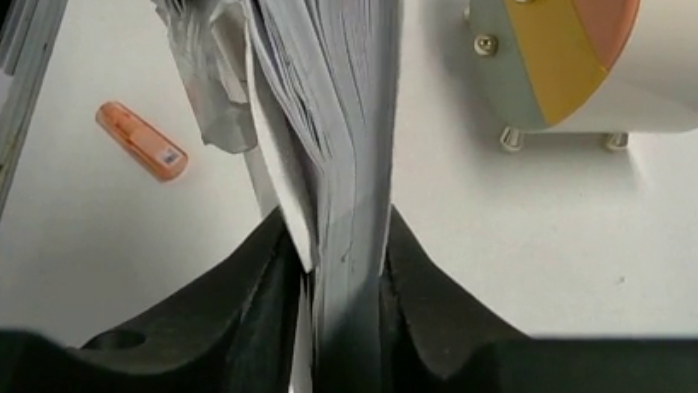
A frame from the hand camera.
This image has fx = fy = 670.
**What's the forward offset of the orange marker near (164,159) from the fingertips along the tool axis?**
246 mm

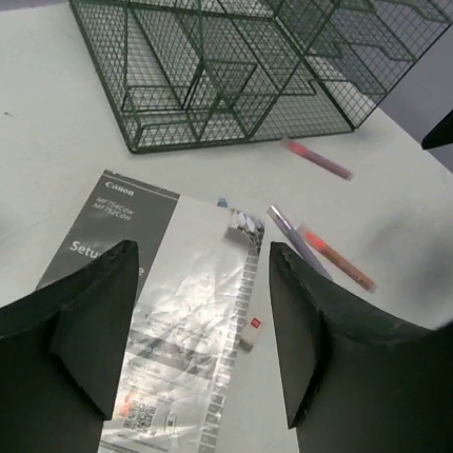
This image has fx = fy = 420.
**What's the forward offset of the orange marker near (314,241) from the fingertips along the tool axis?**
207 mm

